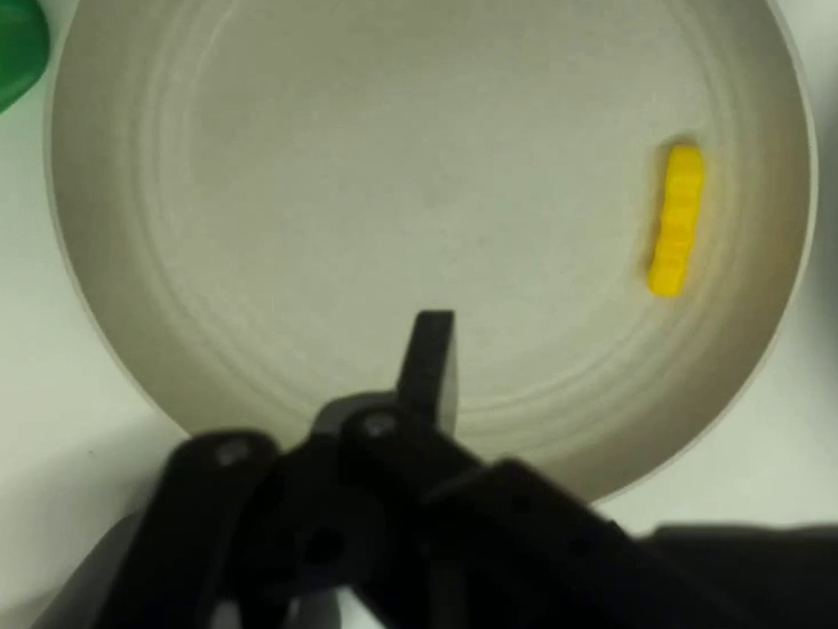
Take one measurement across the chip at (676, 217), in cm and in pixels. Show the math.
Physical span: about 5.3 cm
Edges: (663, 295), (690, 144)
Span in the image = sqrt((690 - 663)^2 + (295 - 144)^2) = 153 px
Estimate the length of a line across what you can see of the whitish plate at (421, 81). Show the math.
Physical span: about 25.1 cm
Edges: (59, 70), (812, 200)
Span in the image = sqrt((812 - 59)^2 + (200 - 70)^2) = 764 px
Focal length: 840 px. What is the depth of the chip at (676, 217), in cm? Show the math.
Depth = focal length * physical span / span in the image = 840 * 5.3 / 153 = 29.1 cm
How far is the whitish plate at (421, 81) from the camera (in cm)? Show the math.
Depth = focal length * physical span / span in the image = 840 * 25.1 / 764 = 27.6 cm
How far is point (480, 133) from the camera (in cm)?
29.5
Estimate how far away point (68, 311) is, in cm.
33.2
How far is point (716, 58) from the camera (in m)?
0.28
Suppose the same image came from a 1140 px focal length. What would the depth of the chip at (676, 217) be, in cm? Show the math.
Depth = focal length * physical span / span in the image = 1140 * 5.3 / 153 = 39.5 cm
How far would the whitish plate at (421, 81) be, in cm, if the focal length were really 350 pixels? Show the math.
Depth = focal length * physical span / span in the image = 350 * 25.1 / 764 = 11.5 cm
